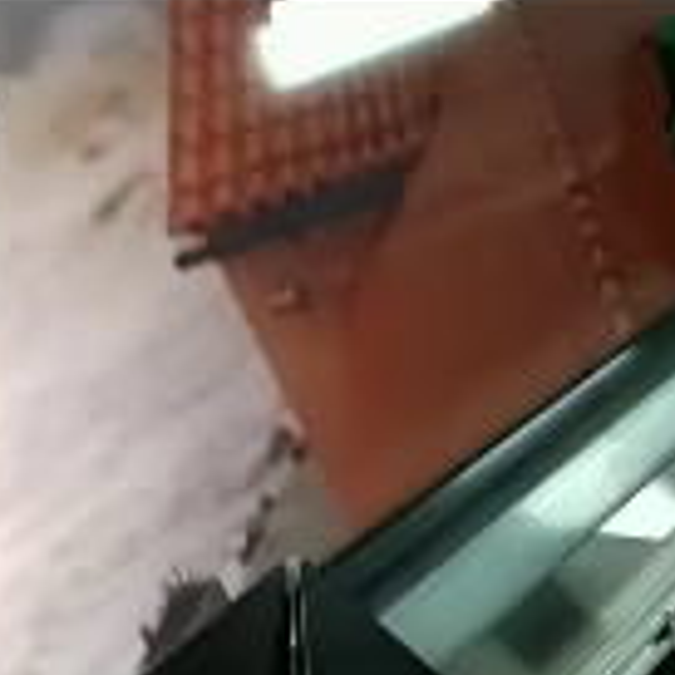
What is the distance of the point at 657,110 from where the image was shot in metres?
0.758

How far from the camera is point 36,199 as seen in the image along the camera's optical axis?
0.446m

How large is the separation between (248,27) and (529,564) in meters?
0.286

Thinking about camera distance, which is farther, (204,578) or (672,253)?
(672,253)

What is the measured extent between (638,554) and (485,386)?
13.5 cm

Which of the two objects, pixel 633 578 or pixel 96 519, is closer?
pixel 96 519

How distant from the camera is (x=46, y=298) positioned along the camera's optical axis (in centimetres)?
44.0

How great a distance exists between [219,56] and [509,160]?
0.196 m

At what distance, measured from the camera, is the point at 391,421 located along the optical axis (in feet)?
1.814

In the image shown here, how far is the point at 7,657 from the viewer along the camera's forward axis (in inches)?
15.75

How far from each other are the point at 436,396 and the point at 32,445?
0.221 meters

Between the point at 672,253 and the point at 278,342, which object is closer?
the point at 278,342

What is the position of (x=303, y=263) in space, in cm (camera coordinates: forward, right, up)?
(53.2, -1.5, 3.3)

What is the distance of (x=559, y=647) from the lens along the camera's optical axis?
1.917ft

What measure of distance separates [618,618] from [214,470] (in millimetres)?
252

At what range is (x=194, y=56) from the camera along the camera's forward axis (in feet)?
1.673

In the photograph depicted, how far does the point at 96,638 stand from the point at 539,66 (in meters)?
0.418

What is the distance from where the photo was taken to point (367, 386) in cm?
54.5

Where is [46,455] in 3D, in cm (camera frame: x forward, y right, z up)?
(42.6, -10.6, -4.3)

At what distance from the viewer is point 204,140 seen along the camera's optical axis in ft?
1.661

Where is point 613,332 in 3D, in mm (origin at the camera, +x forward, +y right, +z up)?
(689, 158, 3)
